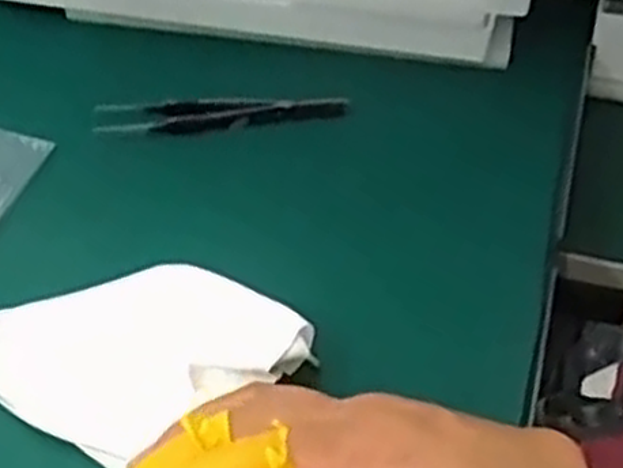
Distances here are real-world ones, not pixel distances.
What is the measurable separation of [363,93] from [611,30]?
0.419ft

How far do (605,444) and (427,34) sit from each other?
9.33 inches

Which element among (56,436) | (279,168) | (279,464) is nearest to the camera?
(279,464)

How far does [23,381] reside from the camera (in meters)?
0.372

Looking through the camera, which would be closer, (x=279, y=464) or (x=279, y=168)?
(x=279, y=464)

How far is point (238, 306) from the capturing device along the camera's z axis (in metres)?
0.379

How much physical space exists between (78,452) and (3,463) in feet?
0.091

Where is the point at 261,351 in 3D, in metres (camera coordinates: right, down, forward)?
(-0.018, 0.044, 0.367)

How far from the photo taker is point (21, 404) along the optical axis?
1.209ft

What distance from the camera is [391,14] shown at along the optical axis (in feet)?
1.567

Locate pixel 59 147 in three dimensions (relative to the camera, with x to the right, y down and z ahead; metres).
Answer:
(-0.113, -0.038, 0.454)

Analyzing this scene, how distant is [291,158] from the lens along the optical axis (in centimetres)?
47.4

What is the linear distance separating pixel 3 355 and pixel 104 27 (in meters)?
0.205

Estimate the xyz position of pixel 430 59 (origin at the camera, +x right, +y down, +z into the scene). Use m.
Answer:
(0.058, -0.084, 0.496)

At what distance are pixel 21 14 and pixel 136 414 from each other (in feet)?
0.809

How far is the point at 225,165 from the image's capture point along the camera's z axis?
47.0cm

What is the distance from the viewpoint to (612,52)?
514 mm

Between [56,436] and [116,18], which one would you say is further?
[116,18]

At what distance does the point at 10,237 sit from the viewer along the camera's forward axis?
1.407 ft

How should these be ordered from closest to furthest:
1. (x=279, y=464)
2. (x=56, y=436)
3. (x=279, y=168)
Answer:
1. (x=279, y=464)
2. (x=56, y=436)
3. (x=279, y=168)

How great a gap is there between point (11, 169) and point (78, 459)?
0.149m

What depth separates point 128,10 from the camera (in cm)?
50.6

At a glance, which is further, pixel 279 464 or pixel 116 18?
pixel 116 18
